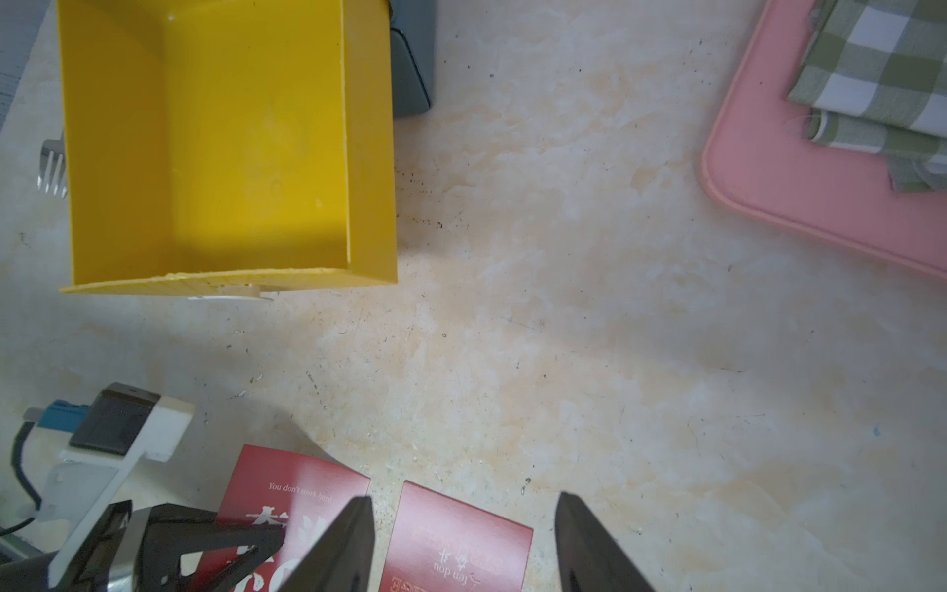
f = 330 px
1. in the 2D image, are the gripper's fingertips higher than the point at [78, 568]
Yes.
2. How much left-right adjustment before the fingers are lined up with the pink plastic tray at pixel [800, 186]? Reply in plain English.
To line the gripper up with the pink plastic tray at pixel [800, 186], it needs to move 21.3 cm right.
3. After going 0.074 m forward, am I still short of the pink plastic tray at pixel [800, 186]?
Yes.
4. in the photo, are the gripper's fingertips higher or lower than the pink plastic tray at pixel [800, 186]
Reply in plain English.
The gripper's fingertips are lower in the photo.
